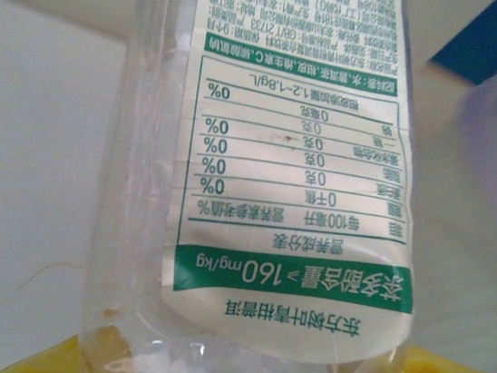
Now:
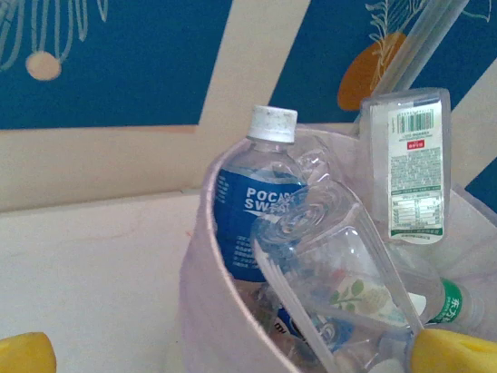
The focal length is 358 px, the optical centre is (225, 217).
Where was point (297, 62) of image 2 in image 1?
out of view
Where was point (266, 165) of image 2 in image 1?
out of view
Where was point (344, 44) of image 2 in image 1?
out of view
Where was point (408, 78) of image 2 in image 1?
out of view
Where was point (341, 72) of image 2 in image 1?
out of view
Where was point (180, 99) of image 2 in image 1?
out of view
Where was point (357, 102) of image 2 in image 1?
out of view
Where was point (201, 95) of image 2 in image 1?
out of view
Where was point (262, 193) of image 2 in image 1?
out of view
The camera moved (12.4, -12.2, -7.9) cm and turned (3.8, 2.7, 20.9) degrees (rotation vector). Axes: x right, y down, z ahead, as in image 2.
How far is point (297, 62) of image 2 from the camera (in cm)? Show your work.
Match in image 1: out of view, so can't triangulate
Estimated depth ≈ 57.9 cm
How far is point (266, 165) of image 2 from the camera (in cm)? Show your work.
Match in image 1: out of view, so can't triangulate
Estimated depth ≈ 22.9 cm
